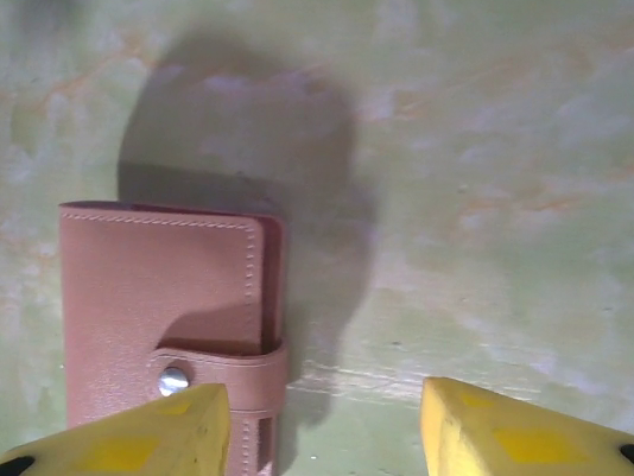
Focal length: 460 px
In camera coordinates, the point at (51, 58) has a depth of 16.6 centimeters.
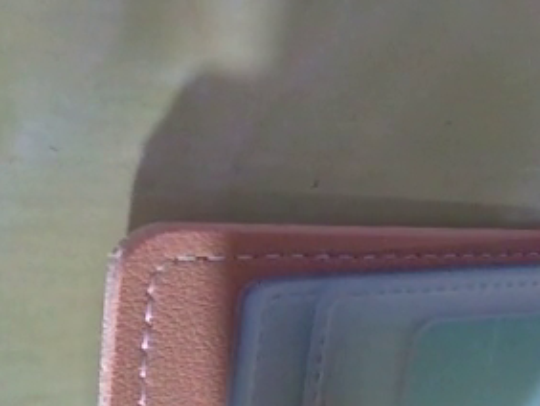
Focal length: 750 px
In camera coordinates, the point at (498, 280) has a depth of 9.0 centimeters.
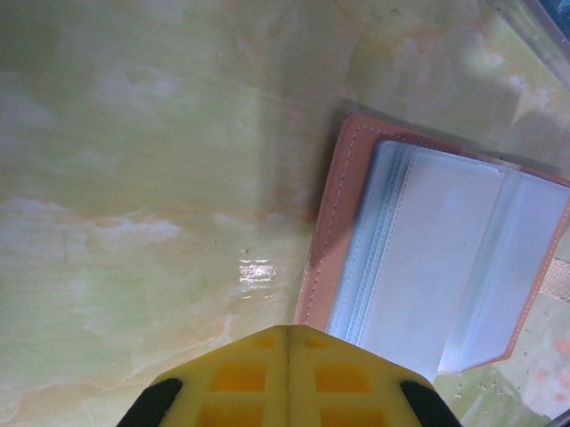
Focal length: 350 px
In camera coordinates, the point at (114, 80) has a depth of 7.0 centimeters.
